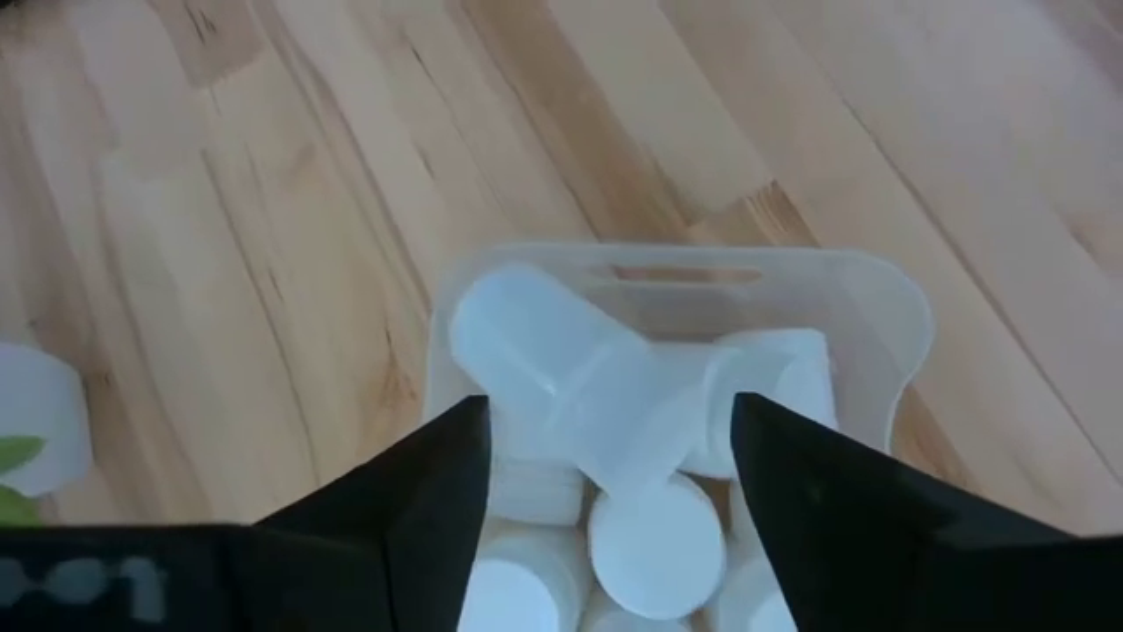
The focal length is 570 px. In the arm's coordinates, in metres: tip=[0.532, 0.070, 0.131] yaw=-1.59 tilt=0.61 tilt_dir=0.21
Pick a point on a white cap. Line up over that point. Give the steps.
White cap: at (657, 543)
Where the gripper would land: (629, 432)
Error right in the picture ≈ 0.006 m
Error up in the picture ≈ -0.029 m
Picture right, in the arm's axes = (cos(yaw), sin(yaw)) = (cos(-1.59), sin(-1.59)) = (-0.019, -1.000)
Picture up, in the arm's axes = (-sin(yaw), cos(yaw)) = (1.000, -0.019)
Move = error right · picture right + error up · picture up = 0.006 · (-0.019, -1.000) + (-0.029) · (1.000, -0.019) = (-0.029, -0.005) m
New position = tip + move = (0.532, 0.070) + (-0.029, -0.005) = (0.503, 0.065) m
Length of the move = √((-0.029)² + (-0.005)²) = 0.029 m
Lined up to begin with (within 0.02 m)? 0.029 ≥ 0.02, so no
